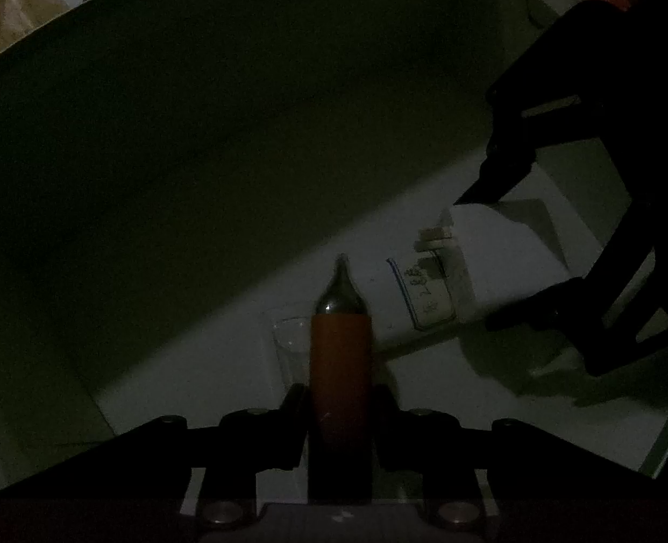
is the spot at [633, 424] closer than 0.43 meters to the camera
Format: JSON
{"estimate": true}
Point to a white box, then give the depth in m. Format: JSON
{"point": [183, 141], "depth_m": 0.212}
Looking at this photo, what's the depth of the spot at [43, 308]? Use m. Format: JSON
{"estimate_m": 0.185}
